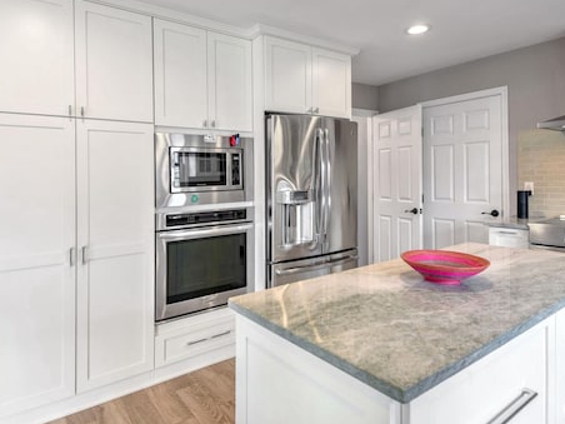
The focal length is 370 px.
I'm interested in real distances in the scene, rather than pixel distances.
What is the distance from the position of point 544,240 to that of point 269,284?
2.01m

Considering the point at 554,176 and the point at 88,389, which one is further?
the point at 554,176

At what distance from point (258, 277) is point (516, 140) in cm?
257

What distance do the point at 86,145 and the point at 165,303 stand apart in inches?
43.8

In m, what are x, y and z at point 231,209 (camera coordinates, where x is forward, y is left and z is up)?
(2.71, 0.37, 0.02)

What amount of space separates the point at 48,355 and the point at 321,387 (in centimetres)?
185

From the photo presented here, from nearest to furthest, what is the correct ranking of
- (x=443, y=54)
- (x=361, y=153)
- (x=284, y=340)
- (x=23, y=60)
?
(x=284, y=340), (x=23, y=60), (x=443, y=54), (x=361, y=153)

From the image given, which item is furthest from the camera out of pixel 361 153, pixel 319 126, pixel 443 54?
pixel 361 153

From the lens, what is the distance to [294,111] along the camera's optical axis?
2885 millimetres

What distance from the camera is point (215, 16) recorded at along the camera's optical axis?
251 centimetres

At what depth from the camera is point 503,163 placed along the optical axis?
3427 millimetres

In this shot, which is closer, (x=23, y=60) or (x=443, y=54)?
(x=23, y=60)

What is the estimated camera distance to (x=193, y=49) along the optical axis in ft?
8.24

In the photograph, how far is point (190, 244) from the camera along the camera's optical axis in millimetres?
2545

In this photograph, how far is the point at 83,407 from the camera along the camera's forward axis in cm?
220

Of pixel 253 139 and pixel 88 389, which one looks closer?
pixel 88 389

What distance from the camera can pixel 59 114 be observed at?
6.68 feet

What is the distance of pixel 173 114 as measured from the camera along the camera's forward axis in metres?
2.44

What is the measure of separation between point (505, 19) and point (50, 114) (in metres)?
3.08

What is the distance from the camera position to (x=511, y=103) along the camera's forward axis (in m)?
3.34

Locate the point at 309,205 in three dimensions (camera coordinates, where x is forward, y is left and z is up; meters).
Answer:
(2.89, -0.20, 0.05)

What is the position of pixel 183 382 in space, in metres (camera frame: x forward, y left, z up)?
(2.50, 0.67, -1.14)

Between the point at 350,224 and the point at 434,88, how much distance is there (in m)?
1.89
